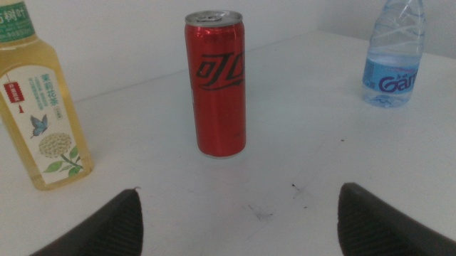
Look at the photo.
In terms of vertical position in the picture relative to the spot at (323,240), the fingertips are further up.
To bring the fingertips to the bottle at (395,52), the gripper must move 19.6 cm to the right, 1.8 cm up and 29.6 cm forward.
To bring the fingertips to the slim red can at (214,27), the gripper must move 1.6 cm to the left, 5.4 cm up and 19.0 cm forward.
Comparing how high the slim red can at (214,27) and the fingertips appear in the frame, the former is higher.
